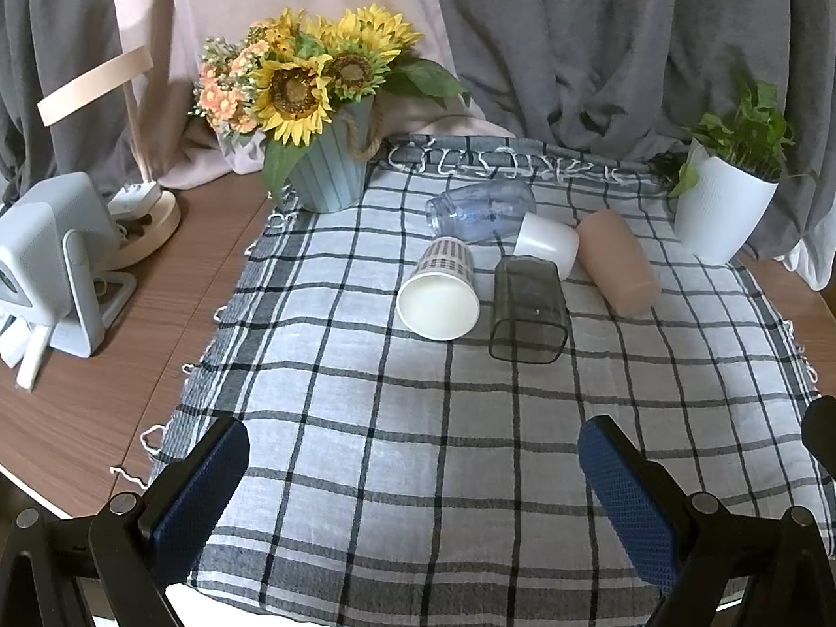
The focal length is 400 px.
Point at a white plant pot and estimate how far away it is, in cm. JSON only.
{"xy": [717, 216], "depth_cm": 41.8}
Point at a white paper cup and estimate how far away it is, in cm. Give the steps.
Position in the image: (437, 305)
Edge pixels: (413, 270), (479, 314)
Span in the image = sqrt((479 - 413)^2 + (314 - 270)^2) = 79 px
Actual span ≈ 7.1 cm
Distance from the camera = focal length * actual span / span in the image = 400 * 7.1 / 79 = 35.9 cm
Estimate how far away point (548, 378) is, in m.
0.355
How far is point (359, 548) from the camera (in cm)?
25.6
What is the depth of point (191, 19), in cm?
42.1
